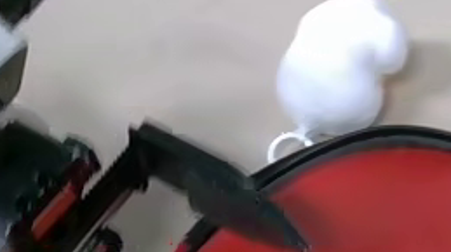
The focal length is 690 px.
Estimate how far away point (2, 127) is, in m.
0.223
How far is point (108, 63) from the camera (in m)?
0.394
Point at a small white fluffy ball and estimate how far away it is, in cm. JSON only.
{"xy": [340, 61], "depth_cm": 29.6}
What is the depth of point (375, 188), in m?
0.269
